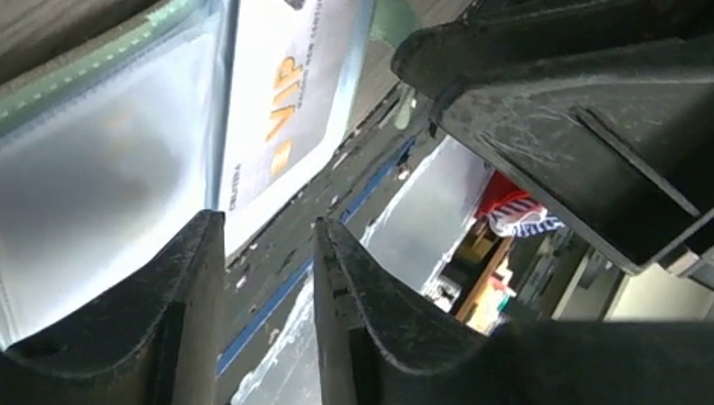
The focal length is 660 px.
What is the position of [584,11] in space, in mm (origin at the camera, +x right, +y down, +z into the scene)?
(64, -55, 191)

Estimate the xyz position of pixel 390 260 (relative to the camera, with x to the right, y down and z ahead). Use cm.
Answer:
(2.3, 4.1, 49.5)

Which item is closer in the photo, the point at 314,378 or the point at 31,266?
the point at 31,266

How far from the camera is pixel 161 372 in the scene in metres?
0.07

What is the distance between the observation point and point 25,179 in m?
0.11

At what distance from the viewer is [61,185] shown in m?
0.12

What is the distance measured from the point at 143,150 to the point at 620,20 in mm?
142

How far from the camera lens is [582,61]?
6.46 inches

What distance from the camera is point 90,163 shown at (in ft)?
0.39

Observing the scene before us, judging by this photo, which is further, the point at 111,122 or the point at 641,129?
the point at 641,129

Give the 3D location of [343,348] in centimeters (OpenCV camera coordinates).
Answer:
(-0.2, 1.7, 8.1)

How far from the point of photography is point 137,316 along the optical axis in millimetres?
83

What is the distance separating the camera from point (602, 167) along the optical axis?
18.5 cm

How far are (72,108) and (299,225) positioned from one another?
0.17 metres

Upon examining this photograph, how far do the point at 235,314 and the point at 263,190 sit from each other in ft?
0.28

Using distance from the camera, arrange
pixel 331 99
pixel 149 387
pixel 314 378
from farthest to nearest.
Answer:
pixel 314 378
pixel 331 99
pixel 149 387

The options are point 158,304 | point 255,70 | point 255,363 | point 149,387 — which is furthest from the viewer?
point 255,363

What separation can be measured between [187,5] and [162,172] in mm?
39

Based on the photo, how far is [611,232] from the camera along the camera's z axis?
7.70 inches

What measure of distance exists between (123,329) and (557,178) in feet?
0.44

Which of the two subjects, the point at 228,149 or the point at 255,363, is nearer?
the point at 228,149

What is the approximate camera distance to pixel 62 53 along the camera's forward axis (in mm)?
106

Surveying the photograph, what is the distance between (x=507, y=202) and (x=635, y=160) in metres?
0.66
